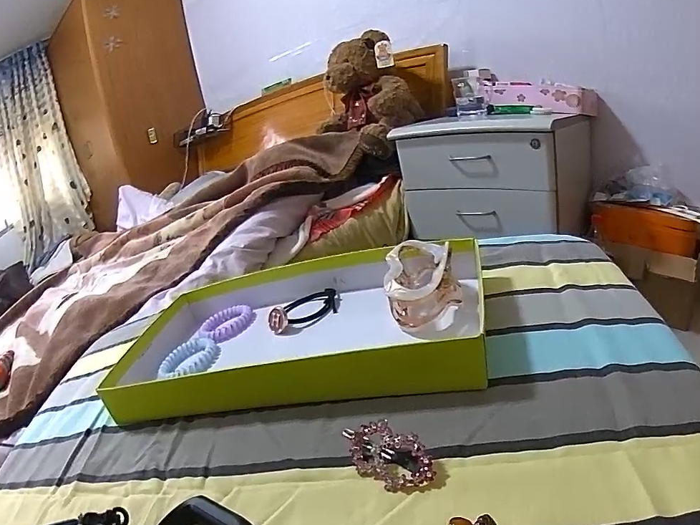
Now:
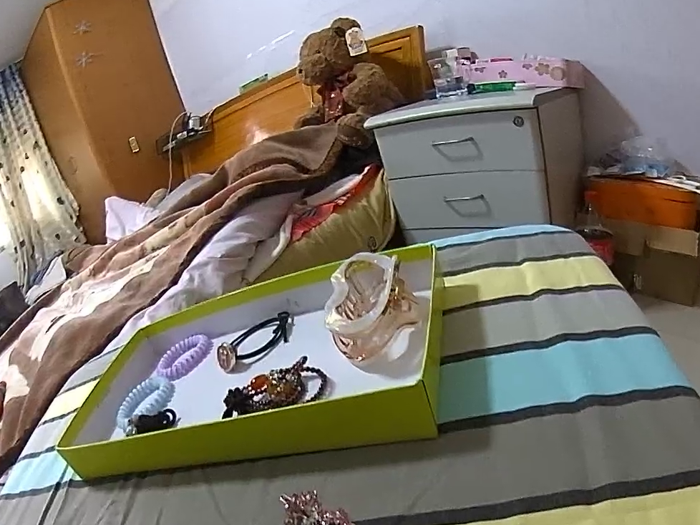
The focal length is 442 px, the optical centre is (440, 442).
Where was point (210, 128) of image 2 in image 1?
[229, 127]
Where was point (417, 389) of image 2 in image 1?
[478, 341]
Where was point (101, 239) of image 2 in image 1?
[111, 227]
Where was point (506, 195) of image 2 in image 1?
[517, 212]
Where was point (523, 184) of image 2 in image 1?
[535, 203]
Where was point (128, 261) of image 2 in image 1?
[142, 248]
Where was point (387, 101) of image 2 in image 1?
[408, 114]
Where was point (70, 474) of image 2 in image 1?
[104, 420]
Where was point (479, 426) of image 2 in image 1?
[523, 382]
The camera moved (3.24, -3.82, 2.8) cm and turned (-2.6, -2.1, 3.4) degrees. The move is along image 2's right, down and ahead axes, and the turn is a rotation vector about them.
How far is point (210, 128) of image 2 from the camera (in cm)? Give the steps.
Match in image 1: (229, 127)
Lens distortion: too large to triangulate
Depth ≈ 140.5 cm
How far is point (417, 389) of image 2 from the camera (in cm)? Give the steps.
Match in image 1: (478, 341)
Lens distortion: small
Corrected for the turn = (478, 341) rotated by (2.6, 2.1, -3.4) degrees = (488, 317)
Shift in y = 317 - 389 = -72 px
Pixels from centre = 317 - 442 = -125 px
Depth = (focal length * move down - pixels from centre * move ahead) / shift = (442 * (-3.82) - (-125) * 2.8) / (-72) = (-1688.44 - (-350)) / (-72) = -1338.44 / (-72) = 18.6 cm
